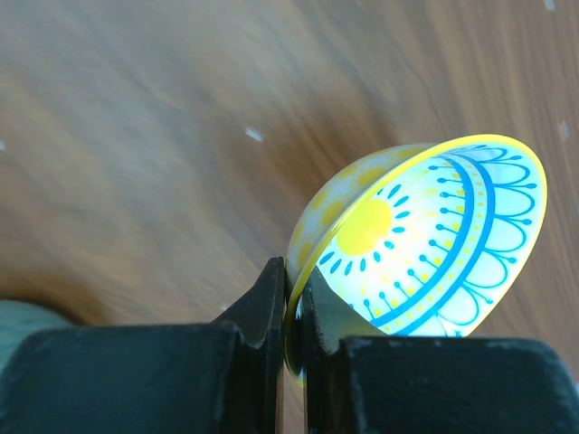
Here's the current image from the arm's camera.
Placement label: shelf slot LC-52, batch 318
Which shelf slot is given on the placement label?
The shelf slot is LC-52.
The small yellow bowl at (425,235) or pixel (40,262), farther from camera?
pixel (40,262)
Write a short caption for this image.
A decorated bowl tilted in the grip of a dark gripper over a wooden surface.
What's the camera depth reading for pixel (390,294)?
184 millimeters
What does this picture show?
A dark gripper holds a patterned bowl by its rim above a brown wood-grain surface, with part of a blurry teal object at the lower left.
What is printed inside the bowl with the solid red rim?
The rim is yellow; blue and yellow patterns are inside.
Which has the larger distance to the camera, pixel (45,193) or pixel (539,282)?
pixel (539,282)
